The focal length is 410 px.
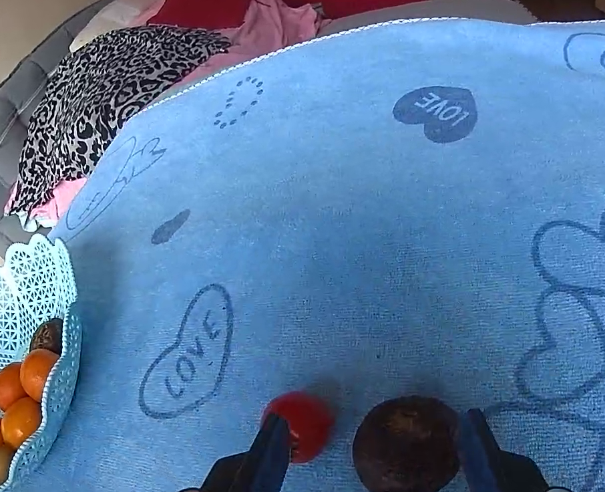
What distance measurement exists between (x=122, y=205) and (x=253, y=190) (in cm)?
16.2

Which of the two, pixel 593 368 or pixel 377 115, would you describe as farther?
pixel 377 115

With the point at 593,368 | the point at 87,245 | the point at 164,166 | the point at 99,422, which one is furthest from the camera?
the point at 164,166

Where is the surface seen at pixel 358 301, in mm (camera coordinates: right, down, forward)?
(27, 27, 196)

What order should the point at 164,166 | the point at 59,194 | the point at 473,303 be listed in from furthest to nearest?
the point at 59,194 > the point at 164,166 > the point at 473,303

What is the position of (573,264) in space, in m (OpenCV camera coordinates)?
(0.123, 0.004, 0.160)

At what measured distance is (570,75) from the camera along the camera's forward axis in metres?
0.265

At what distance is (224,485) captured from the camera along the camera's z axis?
0.264ft

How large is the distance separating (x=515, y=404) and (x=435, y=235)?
0.098 metres

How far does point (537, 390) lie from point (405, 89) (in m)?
0.263

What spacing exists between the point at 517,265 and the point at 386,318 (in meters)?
0.067

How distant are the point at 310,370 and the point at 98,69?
4.785ft

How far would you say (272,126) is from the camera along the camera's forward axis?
352 mm

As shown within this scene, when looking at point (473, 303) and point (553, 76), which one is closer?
point (473, 303)

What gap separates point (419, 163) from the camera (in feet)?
0.817

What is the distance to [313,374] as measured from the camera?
0.179 meters

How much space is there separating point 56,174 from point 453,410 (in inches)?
55.33

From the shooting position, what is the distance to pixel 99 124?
40.87 inches

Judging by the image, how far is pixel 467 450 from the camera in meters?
0.093

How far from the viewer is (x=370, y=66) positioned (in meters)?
0.355

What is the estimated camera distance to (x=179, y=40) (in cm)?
130.0

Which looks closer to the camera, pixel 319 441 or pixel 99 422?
pixel 319 441

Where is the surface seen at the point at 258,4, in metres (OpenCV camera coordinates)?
(-0.271, -1.223, 1.820)
